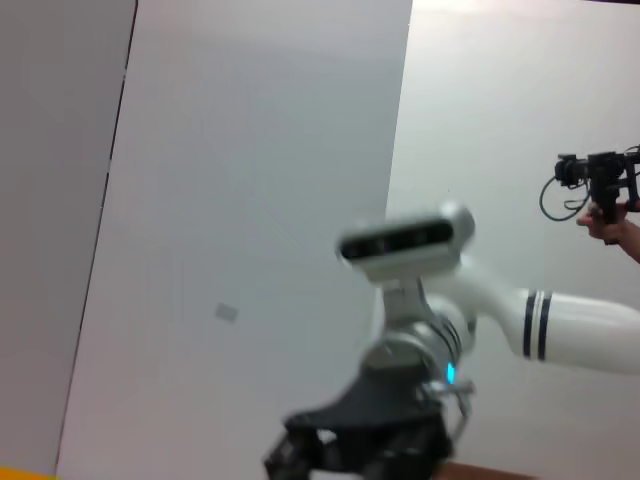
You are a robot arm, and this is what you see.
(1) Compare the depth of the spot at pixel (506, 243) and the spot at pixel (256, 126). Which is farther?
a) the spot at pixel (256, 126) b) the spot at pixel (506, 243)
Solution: b) the spot at pixel (506, 243)
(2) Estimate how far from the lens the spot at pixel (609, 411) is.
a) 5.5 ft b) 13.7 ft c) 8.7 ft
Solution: c) 8.7 ft
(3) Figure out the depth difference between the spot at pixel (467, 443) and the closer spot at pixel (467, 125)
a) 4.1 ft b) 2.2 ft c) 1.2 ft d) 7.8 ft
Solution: c) 1.2 ft
